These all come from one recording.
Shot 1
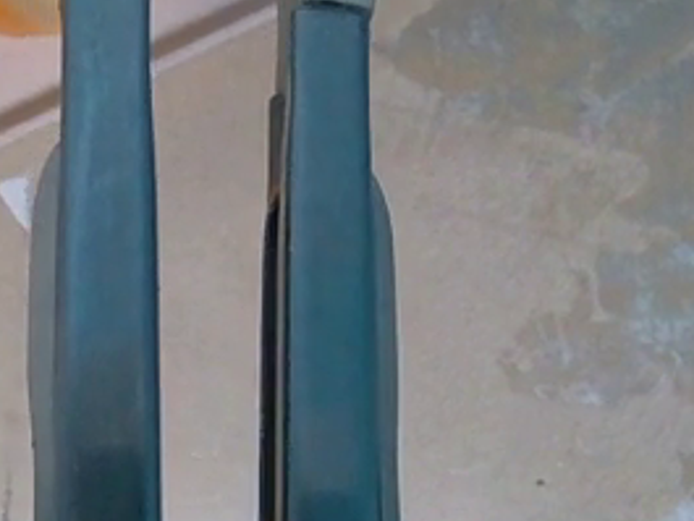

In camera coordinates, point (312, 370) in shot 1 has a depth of 7.9 centimeters.
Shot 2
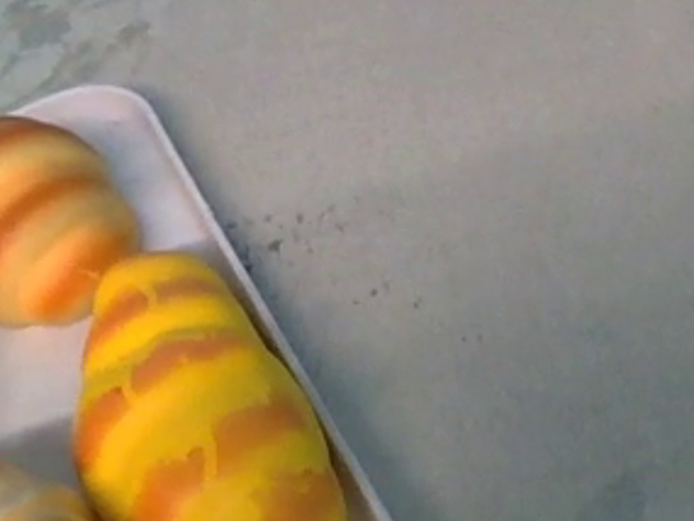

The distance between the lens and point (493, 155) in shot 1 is 26.6 centimeters.
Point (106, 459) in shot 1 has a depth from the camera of 7.3 centimeters.
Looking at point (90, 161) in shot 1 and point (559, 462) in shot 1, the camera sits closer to point (90, 161) in shot 1.
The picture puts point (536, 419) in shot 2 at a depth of 27.5 centimeters.
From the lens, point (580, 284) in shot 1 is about 26.9 centimeters away.
